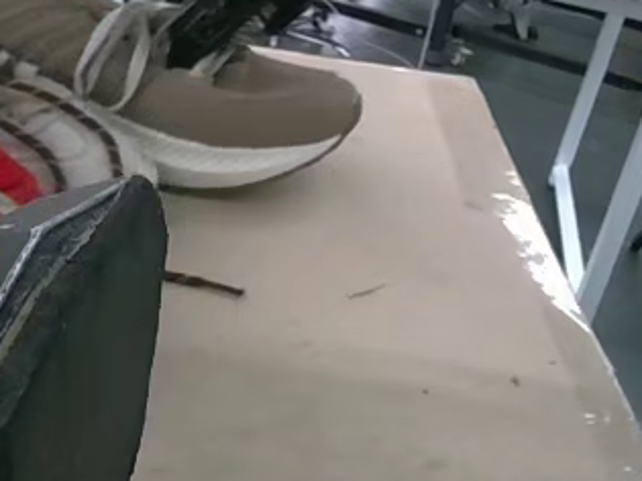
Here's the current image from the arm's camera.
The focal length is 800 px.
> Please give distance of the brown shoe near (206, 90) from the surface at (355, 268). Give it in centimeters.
10.9 centimeters
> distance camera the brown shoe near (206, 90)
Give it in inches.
15.0 inches
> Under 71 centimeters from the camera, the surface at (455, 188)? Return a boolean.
true
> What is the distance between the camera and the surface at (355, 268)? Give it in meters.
0.380 meters
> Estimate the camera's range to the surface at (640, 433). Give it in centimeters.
31.6 centimeters
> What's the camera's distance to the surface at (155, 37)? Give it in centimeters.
38.9 centimeters
